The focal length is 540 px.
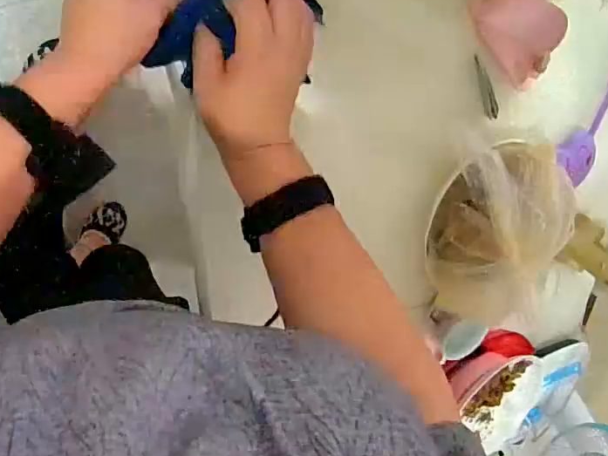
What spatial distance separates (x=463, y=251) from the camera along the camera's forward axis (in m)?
0.549

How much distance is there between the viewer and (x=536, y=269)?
21.73 inches

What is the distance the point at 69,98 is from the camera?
0.306 m

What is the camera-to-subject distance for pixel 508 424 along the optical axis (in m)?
0.797

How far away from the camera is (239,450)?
8.37 inches

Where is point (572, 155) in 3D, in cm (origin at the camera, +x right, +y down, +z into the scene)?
(36.1, -9.9, 64.3)

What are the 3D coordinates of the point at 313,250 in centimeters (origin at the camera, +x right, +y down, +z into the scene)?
(0.7, 1.6, 37.3)

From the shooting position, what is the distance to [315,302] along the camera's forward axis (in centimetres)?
36.6

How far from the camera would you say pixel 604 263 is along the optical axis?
25.06 inches

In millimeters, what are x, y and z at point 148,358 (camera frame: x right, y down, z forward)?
(-71, 61, 238)

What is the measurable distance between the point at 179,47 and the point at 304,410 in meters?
0.285

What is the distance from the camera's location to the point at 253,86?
38.2 centimetres

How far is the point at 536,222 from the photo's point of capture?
1.713 feet
